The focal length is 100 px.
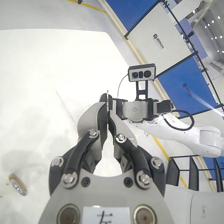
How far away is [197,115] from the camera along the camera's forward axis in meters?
2.924

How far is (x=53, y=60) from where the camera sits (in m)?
0.319

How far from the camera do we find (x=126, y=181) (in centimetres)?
6.1

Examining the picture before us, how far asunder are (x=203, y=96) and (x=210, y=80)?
0.412 meters

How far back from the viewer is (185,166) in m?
2.662

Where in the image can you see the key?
(108, 96)

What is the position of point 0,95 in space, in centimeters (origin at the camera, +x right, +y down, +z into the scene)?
(-24.9, -3.6, 20.3)

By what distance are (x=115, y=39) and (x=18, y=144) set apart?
2.775 metres

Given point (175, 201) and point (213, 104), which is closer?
point (175, 201)

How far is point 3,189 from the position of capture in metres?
0.166

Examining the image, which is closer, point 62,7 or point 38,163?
point 38,163

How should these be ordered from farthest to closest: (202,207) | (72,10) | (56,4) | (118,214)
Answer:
(72,10) → (56,4) → (202,207) → (118,214)

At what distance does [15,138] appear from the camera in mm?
203

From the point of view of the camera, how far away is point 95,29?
1.872 metres

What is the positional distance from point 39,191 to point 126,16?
349.5cm

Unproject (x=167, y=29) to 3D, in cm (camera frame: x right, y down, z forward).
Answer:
(127.7, -188.8, 224.1)

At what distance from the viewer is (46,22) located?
1.169 meters
